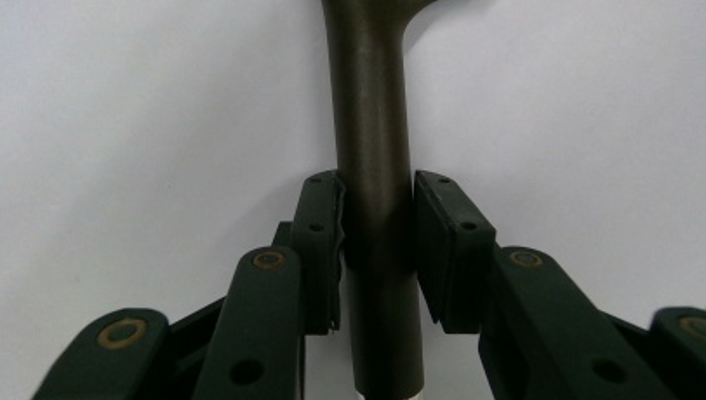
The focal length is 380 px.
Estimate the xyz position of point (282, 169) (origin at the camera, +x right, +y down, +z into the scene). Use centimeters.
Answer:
(-2.0, -0.9, 10.8)

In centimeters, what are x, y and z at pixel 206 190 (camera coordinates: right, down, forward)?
(-4.2, -0.3, 10.8)

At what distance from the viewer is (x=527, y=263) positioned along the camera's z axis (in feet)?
0.221

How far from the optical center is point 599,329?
0.171ft

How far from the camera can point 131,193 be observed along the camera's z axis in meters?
0.108

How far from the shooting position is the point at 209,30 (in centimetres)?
10.4

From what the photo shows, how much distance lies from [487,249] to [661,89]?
3.36 inches

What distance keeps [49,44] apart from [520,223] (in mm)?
142

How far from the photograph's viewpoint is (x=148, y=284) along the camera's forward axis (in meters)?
0.111

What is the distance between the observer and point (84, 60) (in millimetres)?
103

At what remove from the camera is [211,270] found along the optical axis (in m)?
0.111

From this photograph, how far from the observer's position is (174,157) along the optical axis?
107mm

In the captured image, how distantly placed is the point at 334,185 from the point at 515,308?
0.151 ft

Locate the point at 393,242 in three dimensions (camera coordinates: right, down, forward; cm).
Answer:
(0.9, 1.0, 8.5)

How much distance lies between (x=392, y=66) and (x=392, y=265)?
0.045m

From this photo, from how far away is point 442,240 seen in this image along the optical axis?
0.243ft

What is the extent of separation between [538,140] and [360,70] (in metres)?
0.060

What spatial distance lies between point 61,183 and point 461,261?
111 mm
